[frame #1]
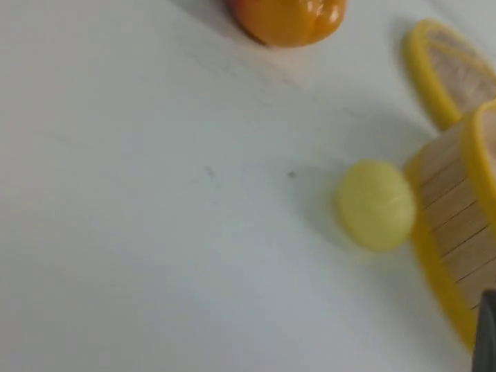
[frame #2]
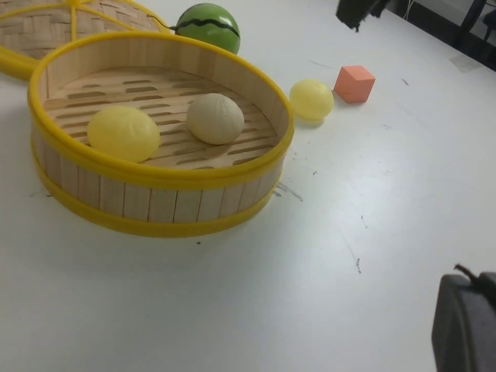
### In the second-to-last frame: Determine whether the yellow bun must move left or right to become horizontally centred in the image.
Left

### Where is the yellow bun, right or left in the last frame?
Left

